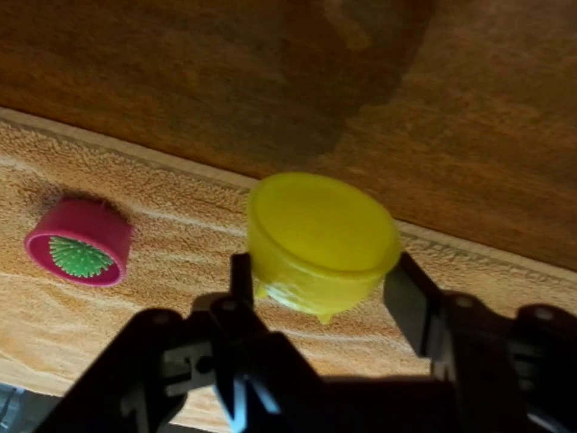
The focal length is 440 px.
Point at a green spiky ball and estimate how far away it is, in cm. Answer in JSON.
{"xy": [79, 258], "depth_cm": 26.6}
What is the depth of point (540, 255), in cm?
24.3
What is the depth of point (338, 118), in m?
0.193
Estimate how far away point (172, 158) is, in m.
0.229
